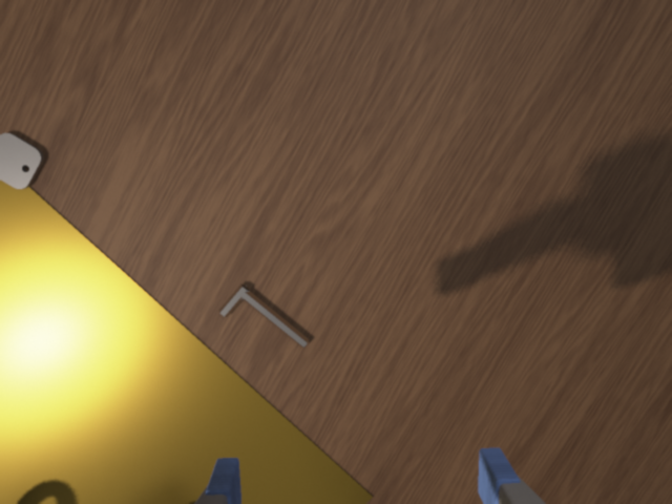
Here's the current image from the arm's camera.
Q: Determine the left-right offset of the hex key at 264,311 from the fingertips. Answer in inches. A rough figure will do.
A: 2 in left
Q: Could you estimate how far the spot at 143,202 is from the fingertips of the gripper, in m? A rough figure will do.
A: Approx. 0.19 m
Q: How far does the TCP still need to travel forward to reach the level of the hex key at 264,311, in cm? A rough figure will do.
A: Approx. 12 cm
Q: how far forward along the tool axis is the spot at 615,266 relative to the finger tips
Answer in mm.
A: Approx. 126 mm
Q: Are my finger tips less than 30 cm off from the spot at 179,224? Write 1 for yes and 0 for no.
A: 1
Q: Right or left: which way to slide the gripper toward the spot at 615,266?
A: Right
